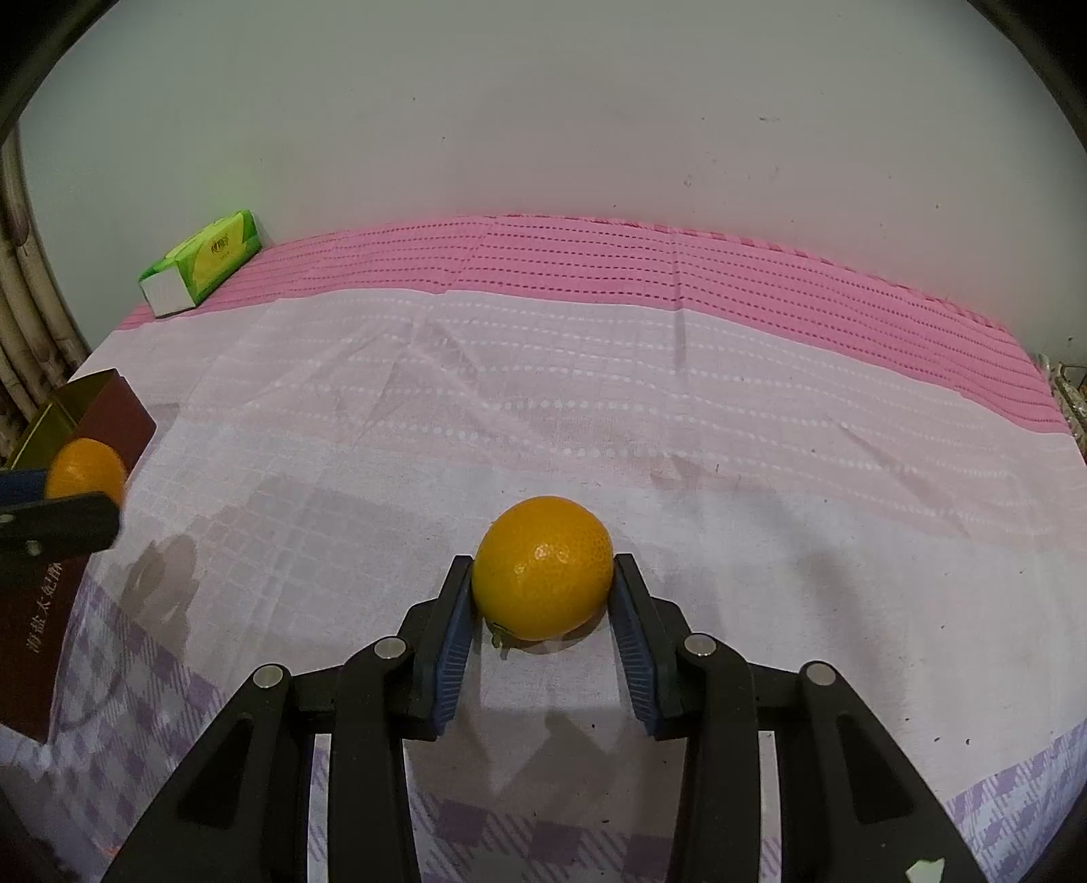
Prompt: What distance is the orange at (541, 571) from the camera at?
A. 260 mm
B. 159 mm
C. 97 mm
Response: C

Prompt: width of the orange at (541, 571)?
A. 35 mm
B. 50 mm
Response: A

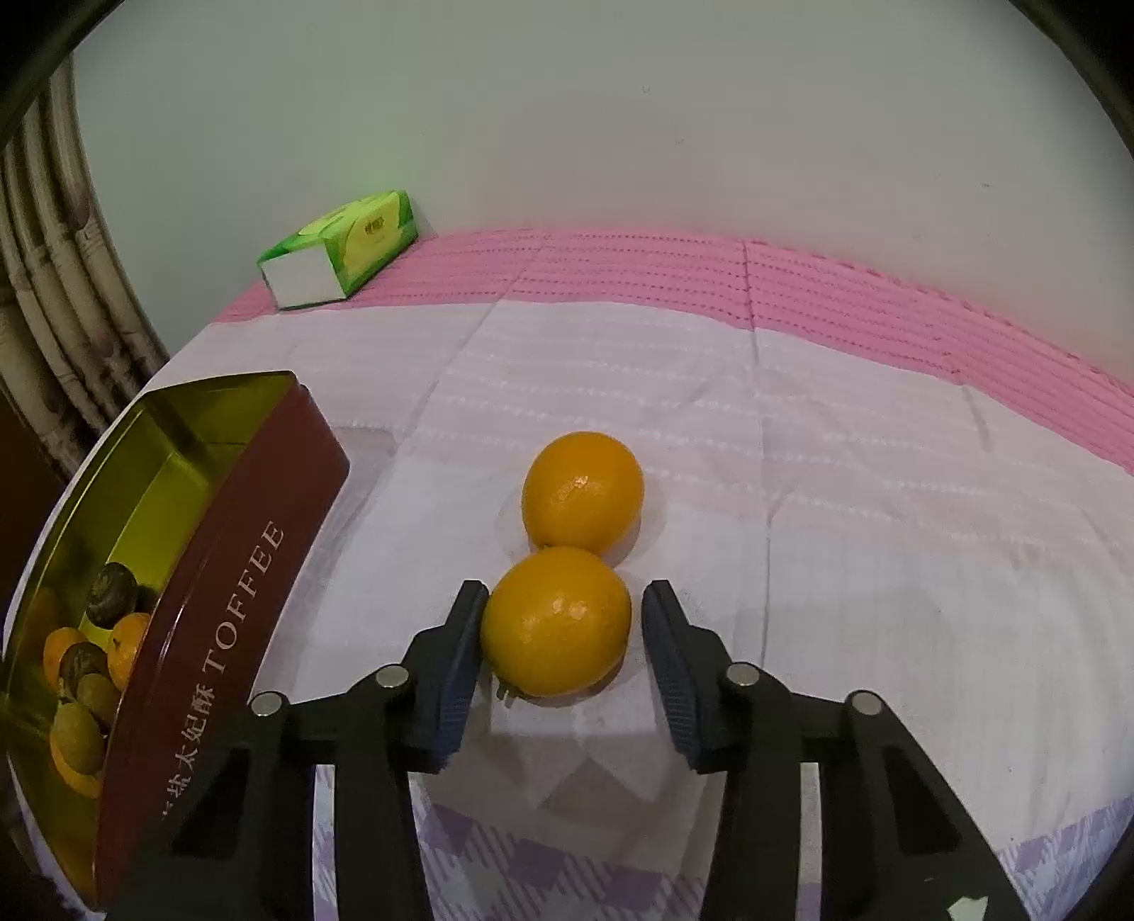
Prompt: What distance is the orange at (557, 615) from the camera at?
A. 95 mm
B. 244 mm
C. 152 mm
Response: A

